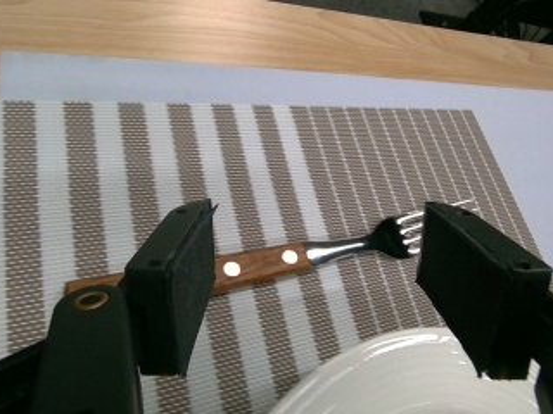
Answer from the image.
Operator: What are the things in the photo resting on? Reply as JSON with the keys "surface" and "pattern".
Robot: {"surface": "placemat", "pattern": "brown and white stripes"}
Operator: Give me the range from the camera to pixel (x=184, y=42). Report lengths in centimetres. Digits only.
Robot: 23.5
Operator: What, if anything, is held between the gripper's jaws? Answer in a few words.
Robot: Nothing appears to be held
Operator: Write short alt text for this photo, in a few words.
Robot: Wooden-handled fork near a white dish
